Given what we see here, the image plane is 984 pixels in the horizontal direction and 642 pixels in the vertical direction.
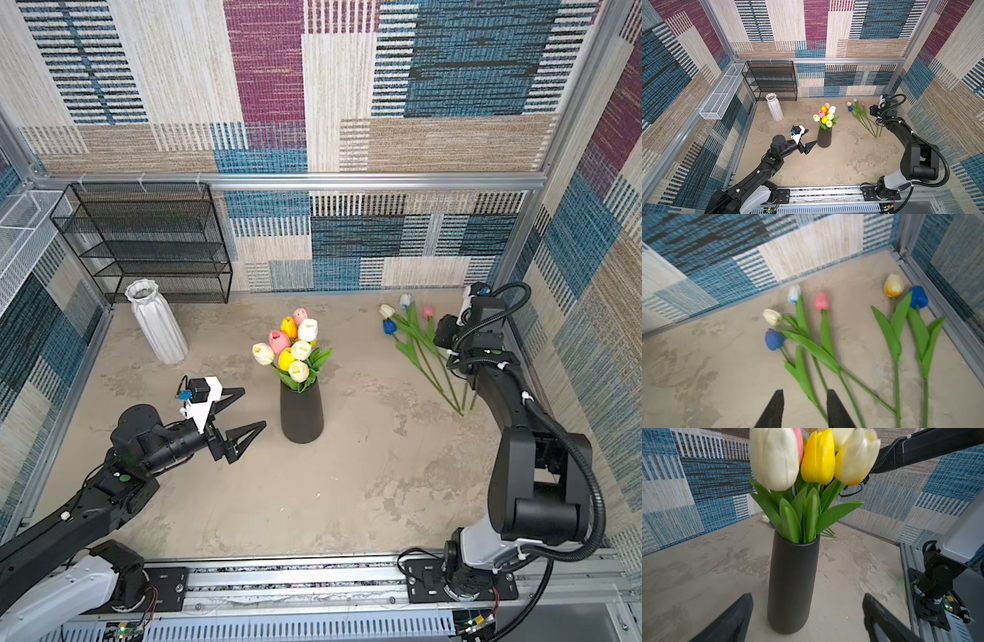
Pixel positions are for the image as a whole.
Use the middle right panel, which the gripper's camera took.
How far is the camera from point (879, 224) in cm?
34.4

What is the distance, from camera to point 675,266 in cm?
32.9

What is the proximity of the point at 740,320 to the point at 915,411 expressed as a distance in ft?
1.341

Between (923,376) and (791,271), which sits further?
(791,271)

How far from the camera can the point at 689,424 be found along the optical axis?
0.949 ft

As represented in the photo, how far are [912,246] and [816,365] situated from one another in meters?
0.369

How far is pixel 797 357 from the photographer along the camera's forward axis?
27.5cm

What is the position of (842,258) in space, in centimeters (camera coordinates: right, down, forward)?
(8.2, -16.5, 40.1)

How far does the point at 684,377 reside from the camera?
13.63 inches

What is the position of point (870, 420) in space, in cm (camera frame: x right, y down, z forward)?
(8.7, 14.4, 22.4)

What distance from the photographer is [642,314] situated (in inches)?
16.77

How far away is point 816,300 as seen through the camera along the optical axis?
1.006 feet

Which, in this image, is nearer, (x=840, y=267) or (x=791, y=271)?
(x=840, y=267)

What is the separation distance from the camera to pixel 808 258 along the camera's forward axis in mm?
381

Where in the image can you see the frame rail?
[953, 330]

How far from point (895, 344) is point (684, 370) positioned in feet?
1.646

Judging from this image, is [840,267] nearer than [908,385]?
No

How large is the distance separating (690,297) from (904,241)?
0.613 metres
